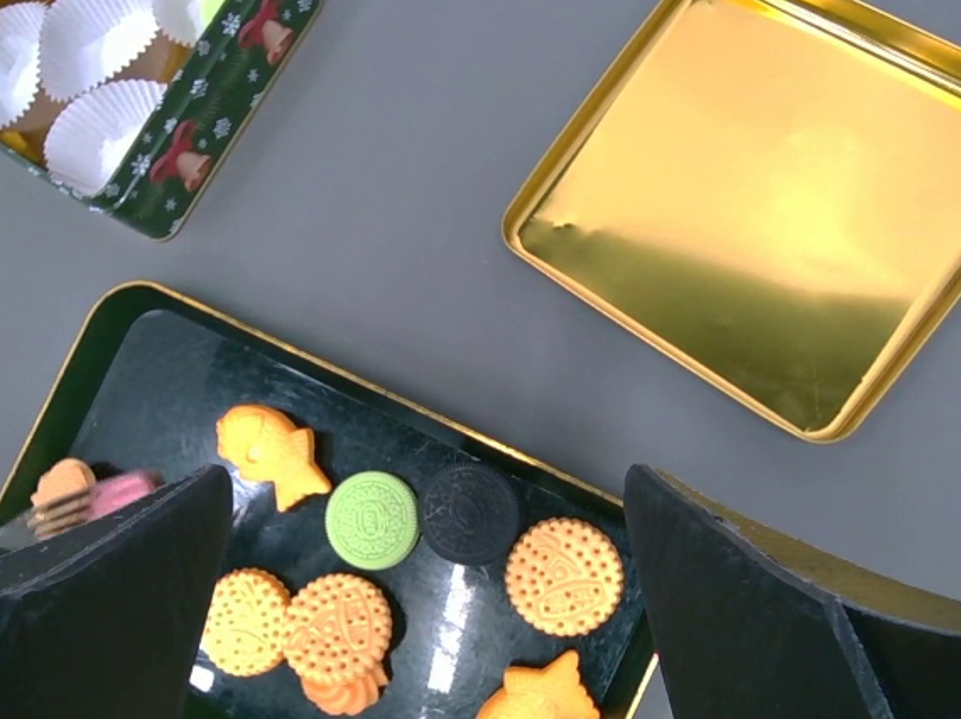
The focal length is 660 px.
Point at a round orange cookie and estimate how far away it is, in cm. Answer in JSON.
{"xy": [338, 625], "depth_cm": 28.5}
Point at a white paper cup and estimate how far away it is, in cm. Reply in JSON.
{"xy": [92, 139], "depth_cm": 34.5}
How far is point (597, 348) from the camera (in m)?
0.30
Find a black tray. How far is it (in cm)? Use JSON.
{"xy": [156, 368], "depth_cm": 34.9}
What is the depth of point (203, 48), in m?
0.31
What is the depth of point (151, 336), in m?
0.35
